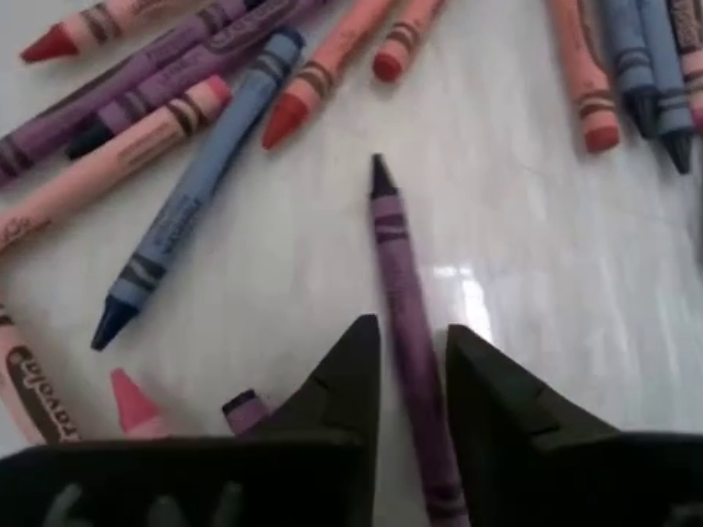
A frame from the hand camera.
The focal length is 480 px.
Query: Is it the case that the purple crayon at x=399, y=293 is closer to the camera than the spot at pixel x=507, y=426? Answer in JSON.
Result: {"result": false}
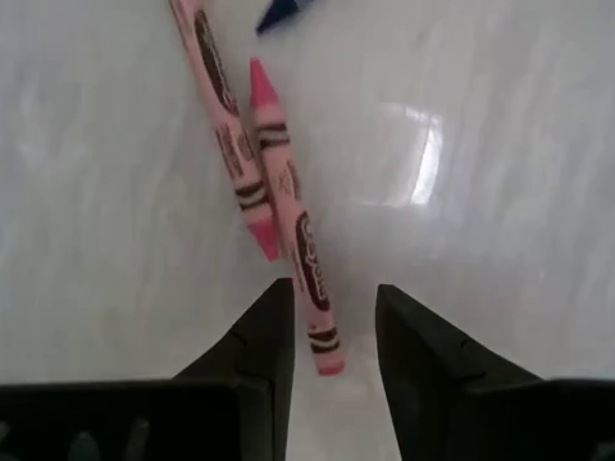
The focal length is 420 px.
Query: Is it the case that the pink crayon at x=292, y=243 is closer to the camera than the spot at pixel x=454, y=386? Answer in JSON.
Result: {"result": false}
